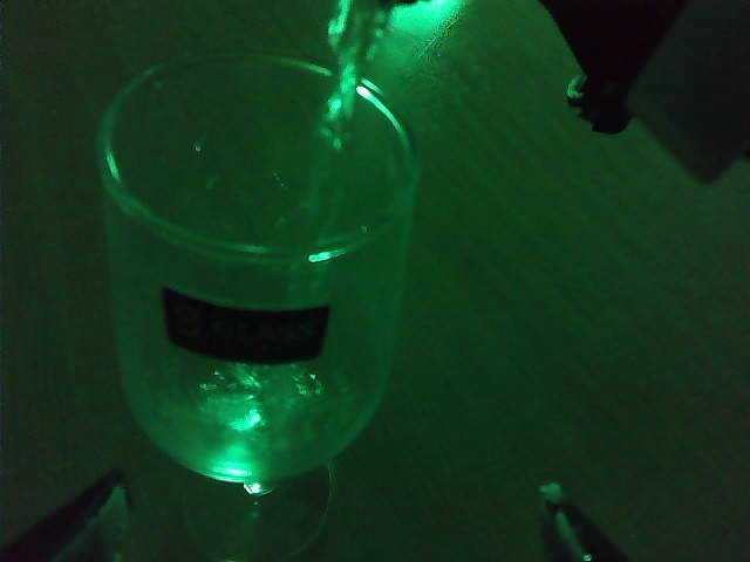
Which ways, and how much each, should the gripper shift so its fingertips land on the dark label?
(a) left: 15 millimeters, down: 28 millimeters and forward: 11 millimeters
(b) left: 15 millimeters, up: 28 millimeters and forward: 11 millimeters
-> (b) left: 15 millimeters, up: 28 millimeters and forward: 11 millimeters
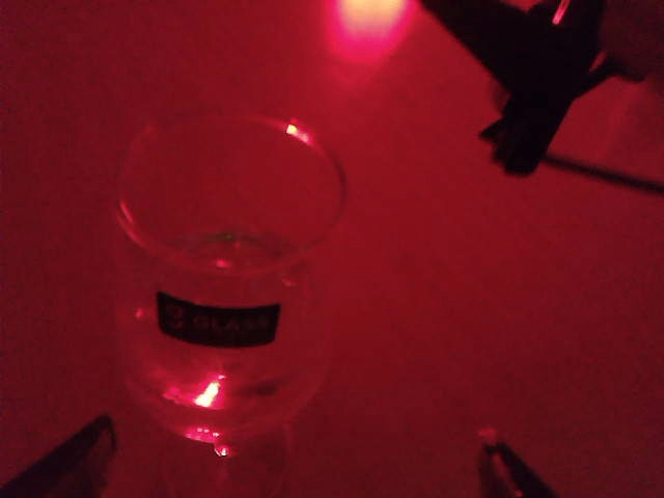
Which ways, and how much each, should the gripper shift so its fingertips land on the dark label @ column 219, row 321? I need it in millimetres. A rough figure will do.
-> left: 20 millimeters, up: 11 millimeters and forward: 24 millimeters
